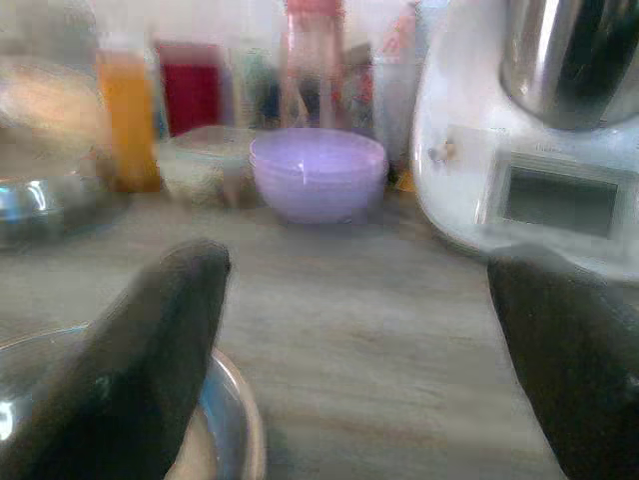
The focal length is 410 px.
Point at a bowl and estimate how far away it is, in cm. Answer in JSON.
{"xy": [318, 175], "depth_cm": 35.0}
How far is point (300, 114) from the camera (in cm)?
48.9
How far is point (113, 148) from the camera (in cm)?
43.9
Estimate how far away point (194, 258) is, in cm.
8.1
